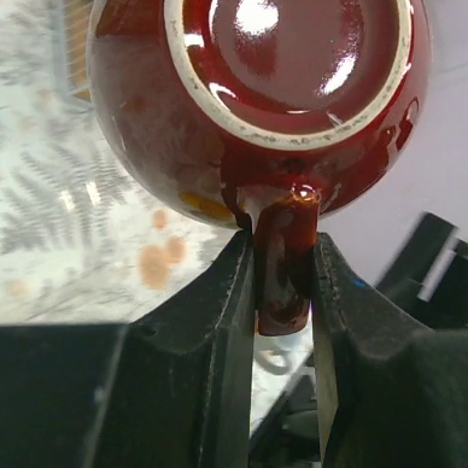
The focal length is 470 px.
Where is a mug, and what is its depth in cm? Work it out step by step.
Location: (258, 42)
Edge pixels: (94, 1), (389, 165)
Span in the image = √((389 - 94)² + (165 - 1)²) = 338 px
Physical span ≈ 8.4 cm
Distance from the camera = focal length × physical span / span in the image = 470 × 8.4 / 338 = 11.7 cm
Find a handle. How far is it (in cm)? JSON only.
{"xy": [282, 214], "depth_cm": 11.3}
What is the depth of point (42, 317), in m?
0.372
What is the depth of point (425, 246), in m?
0.282
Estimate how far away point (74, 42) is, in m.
0.461
